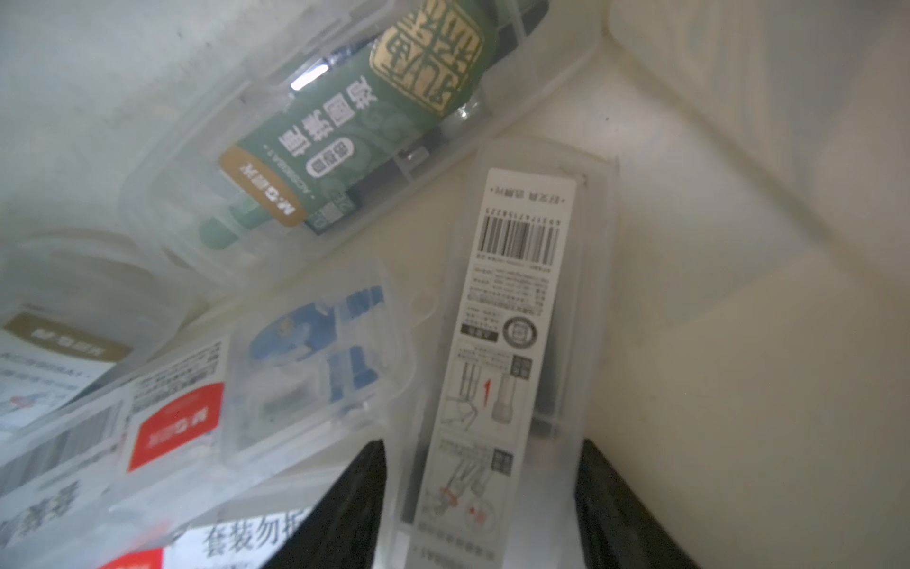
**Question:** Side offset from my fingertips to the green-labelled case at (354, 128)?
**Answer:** 37 mm left

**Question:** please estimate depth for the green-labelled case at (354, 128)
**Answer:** 99 mm

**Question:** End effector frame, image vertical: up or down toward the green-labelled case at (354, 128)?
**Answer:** up

